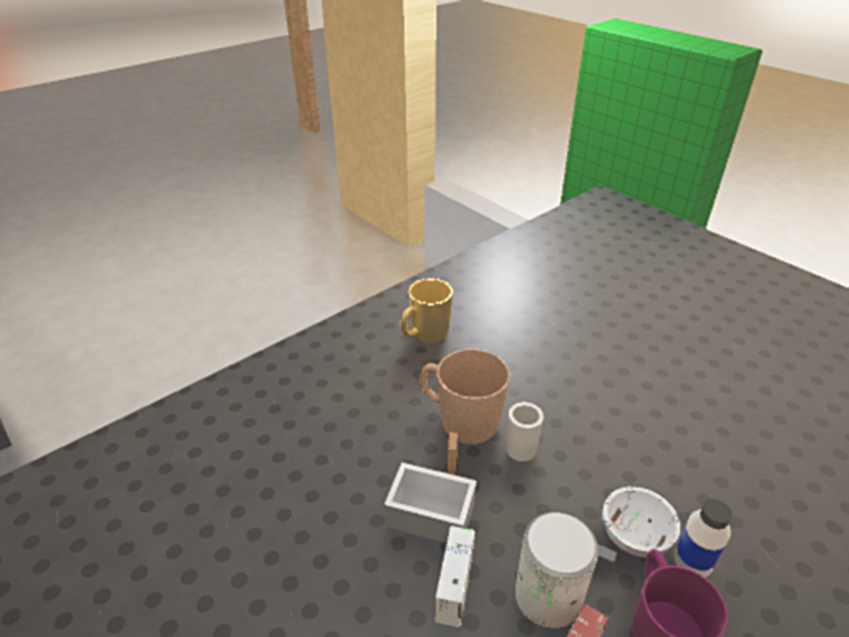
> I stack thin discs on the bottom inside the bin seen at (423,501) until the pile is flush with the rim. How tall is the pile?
4.1 cm
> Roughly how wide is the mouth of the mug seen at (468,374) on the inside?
9.4 cm
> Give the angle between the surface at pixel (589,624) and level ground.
0°
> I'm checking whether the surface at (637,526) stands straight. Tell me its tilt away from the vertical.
89°
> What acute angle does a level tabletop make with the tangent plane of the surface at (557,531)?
0°
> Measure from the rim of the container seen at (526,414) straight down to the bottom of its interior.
6.7 cm
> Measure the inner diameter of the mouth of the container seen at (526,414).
3.6 cm
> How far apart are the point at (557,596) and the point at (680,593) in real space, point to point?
15.1 cm
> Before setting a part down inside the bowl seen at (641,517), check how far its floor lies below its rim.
3.0 cm
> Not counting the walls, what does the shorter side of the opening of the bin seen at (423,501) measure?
5.2 cm
